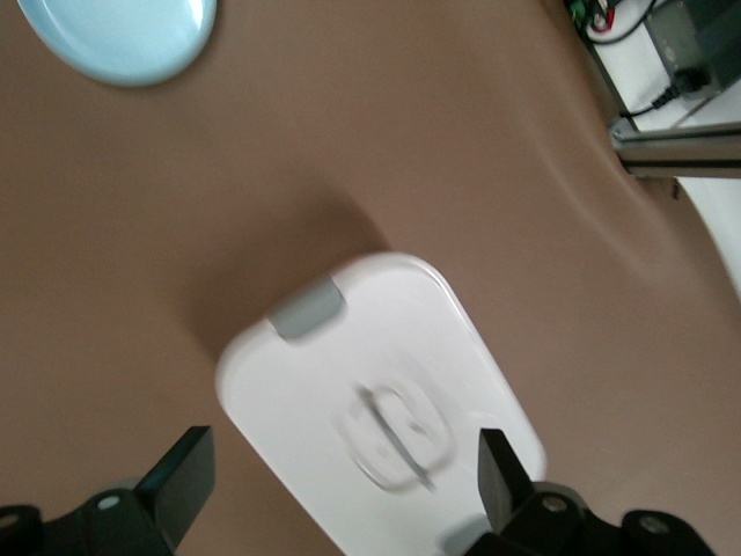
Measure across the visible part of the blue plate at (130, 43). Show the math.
True size ≈ 15.3 cm
Opposite edges: (44, 42), (205, 42)
Apparent size = 205 − 44 = 161 px
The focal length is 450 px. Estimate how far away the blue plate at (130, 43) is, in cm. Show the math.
Distance = focal length × true size / apparent size = 450 × 15.3 / 161 = 42.8 cm
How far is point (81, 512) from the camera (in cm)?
10.1
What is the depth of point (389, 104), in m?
0.510
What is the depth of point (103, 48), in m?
0.449
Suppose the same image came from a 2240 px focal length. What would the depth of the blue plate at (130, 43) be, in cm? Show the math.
Distance = focal length × true size / apparent size = 2240 × 15.3 / 161 = 212.9 cm
